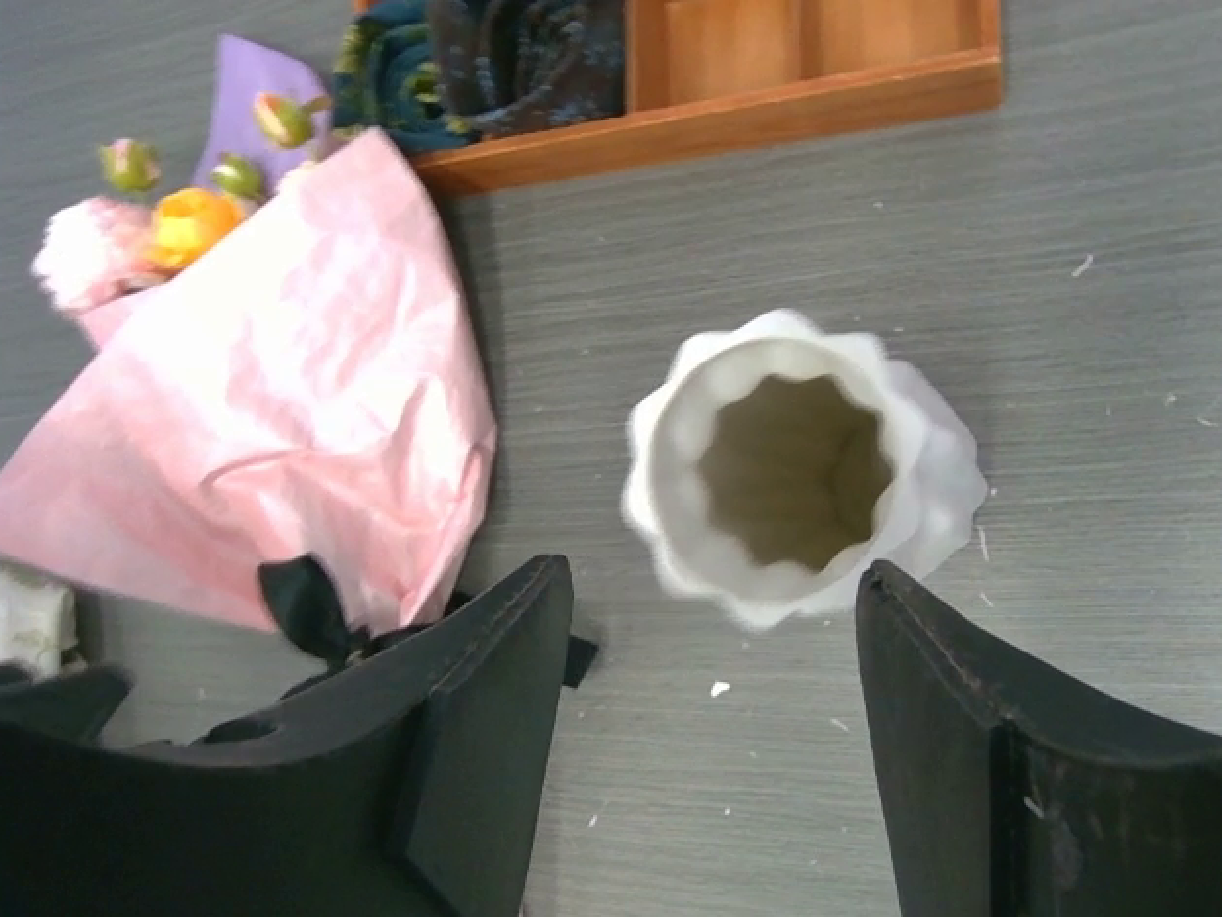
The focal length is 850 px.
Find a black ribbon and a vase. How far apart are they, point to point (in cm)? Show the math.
Black ribbon: pixel (298, 590), depth ~ 37.8 cm
Vase: pixel (788, 424), depth ~ 22.3 cm
Offset in the image plane ~ 21.7 cm
Depth offset = 37.8 - 22.3 = 15.5 cm
Total distance = sqrt(offset in the image plane**2 + depth offset**2) = sqrt(21.7**2 + 15.5**2) = 26.7 cm
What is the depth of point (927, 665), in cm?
9.8
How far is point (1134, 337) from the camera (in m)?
0.385
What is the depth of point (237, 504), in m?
0.439
